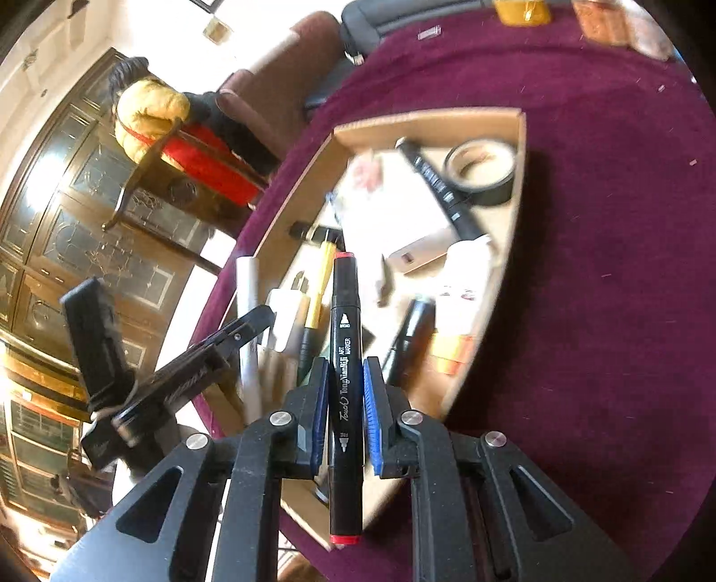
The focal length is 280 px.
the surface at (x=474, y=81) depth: 21.7 cm.
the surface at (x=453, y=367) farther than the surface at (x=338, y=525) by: 4.4 cm.
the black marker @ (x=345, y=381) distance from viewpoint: 11.4 cm.
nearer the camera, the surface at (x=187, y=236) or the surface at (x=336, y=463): The surface at (x=336, y=463).
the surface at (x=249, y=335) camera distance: 19.3 cm.
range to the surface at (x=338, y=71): 113.7 cm.
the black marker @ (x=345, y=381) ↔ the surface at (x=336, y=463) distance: 3.6 cm.
